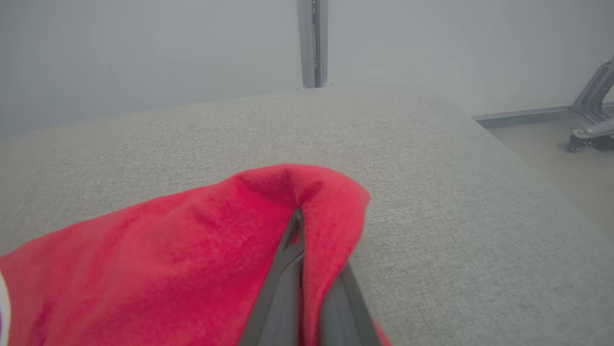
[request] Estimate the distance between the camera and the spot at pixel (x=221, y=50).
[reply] Close to 52.1 cm.
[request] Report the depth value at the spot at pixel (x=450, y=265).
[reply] That's 14.6 cm.
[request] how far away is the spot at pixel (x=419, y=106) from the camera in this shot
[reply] Approximately 29.2 cm.
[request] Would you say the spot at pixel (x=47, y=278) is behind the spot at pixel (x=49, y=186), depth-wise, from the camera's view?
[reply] no
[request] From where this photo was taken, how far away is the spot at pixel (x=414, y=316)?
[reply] Approximately 12.7 cm.
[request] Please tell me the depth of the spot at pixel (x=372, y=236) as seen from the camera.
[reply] That's 16.1 cm.
